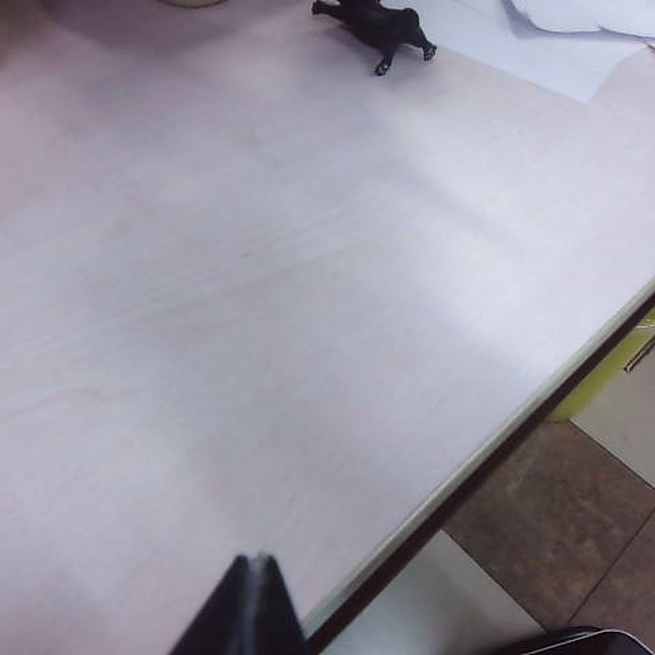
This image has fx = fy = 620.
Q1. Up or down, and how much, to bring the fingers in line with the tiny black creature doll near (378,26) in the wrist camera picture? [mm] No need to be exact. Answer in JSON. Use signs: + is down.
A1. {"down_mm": -62}

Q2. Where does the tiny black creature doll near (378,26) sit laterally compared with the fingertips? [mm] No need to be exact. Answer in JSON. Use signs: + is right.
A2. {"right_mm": 35}

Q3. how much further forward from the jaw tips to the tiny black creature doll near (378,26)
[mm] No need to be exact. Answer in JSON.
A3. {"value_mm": 265}

